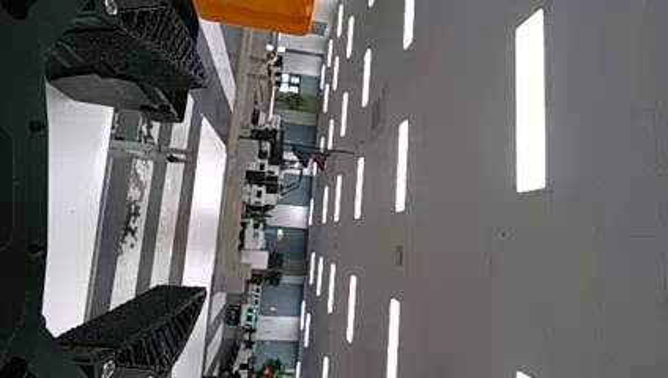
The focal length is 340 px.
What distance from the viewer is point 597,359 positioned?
1704 mm

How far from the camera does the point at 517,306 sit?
2300 millimetres

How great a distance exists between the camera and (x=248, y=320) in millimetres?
10786

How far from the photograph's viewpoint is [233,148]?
6.623 meters

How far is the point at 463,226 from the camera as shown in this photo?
10.047ft

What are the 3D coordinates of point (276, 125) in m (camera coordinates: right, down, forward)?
(-1.640, -1.775, 9.742)

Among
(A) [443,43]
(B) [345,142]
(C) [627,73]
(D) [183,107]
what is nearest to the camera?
(D) [183,107]

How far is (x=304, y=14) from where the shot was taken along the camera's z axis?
0.521 metres

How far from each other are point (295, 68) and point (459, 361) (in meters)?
10.462

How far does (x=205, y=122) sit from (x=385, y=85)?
16.865ft

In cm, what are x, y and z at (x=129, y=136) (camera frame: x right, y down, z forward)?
(-140.9, -35.4, 234.4)

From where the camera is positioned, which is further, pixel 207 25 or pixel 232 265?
pixel 232 265

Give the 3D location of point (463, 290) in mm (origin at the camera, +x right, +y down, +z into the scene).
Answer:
(1129, 899, 2961)

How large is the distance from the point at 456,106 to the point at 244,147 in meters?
4.549

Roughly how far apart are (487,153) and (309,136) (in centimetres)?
906.5

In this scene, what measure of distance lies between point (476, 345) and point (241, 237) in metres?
7.632

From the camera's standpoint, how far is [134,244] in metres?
2.587

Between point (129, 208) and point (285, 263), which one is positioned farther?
point (285, 263)

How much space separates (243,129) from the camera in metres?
7.005

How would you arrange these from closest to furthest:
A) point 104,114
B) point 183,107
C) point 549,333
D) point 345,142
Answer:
point 183,107, point 104,114, point 549,333, point 345,142

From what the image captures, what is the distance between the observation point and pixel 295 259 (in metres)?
12.280

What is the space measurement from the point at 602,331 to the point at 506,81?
1.833 metres

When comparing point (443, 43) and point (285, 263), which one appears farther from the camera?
point (285, 263)
